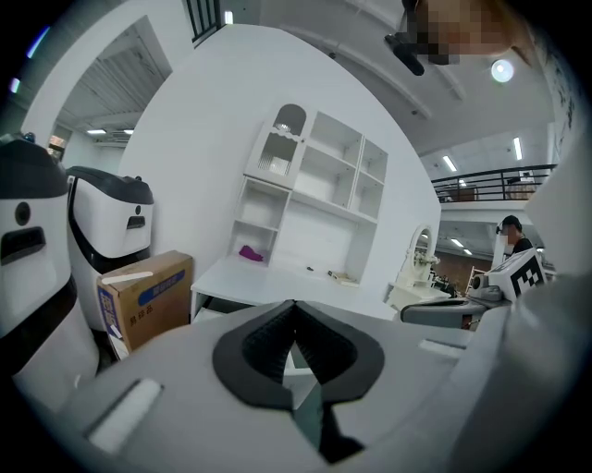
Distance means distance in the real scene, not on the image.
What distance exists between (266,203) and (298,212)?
0.793 feet

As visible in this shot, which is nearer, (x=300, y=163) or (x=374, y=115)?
(x=300, y=163)

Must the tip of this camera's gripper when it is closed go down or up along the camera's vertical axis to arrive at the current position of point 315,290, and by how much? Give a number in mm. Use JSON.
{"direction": "down", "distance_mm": 244}

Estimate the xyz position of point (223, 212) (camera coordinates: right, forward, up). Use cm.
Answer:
(-50.3, 91.6, 15.1)

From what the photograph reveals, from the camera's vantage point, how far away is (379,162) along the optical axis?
1.01m

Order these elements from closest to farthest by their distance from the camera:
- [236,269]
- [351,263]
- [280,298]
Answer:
[280,298]
[236,269]
[351,263]

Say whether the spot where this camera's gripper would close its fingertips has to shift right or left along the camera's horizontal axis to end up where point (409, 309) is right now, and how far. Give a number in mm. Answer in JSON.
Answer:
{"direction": "right", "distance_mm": 134}

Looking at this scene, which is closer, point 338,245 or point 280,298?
point 280,298

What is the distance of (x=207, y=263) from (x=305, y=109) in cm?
128.4

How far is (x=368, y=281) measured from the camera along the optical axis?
4.146 ft

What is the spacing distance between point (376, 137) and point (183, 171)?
1.80m

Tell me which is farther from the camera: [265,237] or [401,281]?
[401,281]

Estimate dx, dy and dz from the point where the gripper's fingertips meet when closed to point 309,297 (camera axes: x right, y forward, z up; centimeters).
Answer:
(5.9, 48.7, -23.6)

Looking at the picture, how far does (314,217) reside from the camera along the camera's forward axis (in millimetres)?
1076

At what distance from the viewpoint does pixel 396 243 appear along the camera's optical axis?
132.1 cm

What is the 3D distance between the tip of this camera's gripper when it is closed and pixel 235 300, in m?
0.42

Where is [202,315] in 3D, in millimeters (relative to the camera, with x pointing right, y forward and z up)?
(-343, 418, -303)

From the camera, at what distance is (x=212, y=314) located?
0.45m

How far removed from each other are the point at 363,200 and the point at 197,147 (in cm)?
141.6

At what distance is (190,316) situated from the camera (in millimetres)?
853

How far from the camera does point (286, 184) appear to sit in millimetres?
759

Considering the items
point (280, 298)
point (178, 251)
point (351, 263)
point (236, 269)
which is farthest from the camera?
point (351, 263)

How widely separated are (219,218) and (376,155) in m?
1.37

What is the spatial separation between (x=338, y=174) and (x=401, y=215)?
922 millimetres

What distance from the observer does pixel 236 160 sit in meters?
0.90

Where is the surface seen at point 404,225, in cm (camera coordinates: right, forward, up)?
(124.4, 133.8, 9.5)

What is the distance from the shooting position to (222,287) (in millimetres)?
455
